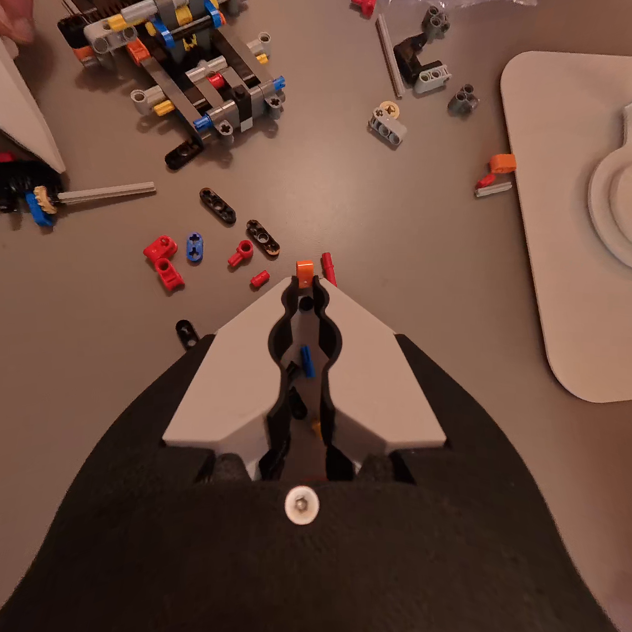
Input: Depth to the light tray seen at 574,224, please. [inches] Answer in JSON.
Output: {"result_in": 7.2}
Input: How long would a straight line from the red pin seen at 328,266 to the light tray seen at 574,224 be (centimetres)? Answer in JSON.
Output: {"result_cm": 16.0}
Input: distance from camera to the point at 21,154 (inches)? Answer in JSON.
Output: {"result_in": 5.5}
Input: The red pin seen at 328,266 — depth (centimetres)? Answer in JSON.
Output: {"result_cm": 15.4}
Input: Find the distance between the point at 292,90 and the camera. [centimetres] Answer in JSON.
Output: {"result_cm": 16.8}
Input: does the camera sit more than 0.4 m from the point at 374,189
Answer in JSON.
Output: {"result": false}
